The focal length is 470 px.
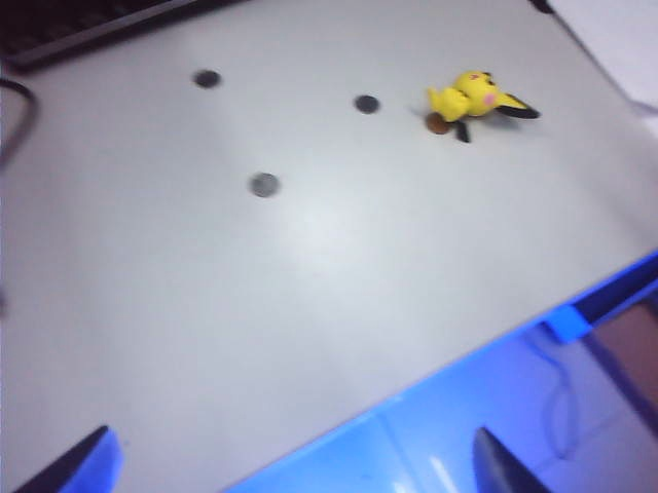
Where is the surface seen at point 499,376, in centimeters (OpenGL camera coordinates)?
(35.1, -28.1, -102.0)

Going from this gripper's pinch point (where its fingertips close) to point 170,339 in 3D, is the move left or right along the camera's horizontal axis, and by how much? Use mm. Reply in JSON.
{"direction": "left", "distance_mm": 76}

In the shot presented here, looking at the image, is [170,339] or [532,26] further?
[532,26]

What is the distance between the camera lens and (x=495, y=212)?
11.76 inches

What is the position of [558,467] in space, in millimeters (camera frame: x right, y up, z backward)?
(442, -441, -938)

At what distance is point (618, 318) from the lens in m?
1.108

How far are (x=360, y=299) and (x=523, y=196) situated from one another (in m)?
0.135

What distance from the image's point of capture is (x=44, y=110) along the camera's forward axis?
304mm

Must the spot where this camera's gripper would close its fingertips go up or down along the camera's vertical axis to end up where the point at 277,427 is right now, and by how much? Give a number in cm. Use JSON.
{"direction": "down", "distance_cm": 4.8}

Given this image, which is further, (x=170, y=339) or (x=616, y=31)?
(x=616, y=31)

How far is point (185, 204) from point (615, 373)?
1.087 m

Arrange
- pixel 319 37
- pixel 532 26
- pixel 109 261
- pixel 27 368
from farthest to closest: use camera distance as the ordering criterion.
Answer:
1. pixel 532 26
2. pixel 319 37
3. pixel 109 261
4. pixel 27 368

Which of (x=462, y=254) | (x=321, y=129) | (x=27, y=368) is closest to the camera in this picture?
(x=27, y=368)

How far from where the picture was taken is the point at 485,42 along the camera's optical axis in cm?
38.6

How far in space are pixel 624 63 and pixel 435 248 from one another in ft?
0.864

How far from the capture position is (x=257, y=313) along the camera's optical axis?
250 mm

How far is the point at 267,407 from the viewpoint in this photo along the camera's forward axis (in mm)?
227

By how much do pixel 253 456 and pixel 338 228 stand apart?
5.21 inches

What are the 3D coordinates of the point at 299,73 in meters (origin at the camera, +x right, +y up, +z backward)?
(-0.028, 0.129, -0.346)

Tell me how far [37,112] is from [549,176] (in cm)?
34.0

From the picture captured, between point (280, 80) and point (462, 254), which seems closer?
point (462, 254)

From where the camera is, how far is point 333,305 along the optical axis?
256mm

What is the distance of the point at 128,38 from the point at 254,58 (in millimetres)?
92

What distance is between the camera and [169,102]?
318 millimetres

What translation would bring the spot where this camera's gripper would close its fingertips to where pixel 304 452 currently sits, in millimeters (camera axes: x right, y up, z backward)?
(-6, -59, -127)

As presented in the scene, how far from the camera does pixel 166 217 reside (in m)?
0.274

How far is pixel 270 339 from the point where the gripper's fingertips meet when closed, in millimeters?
151
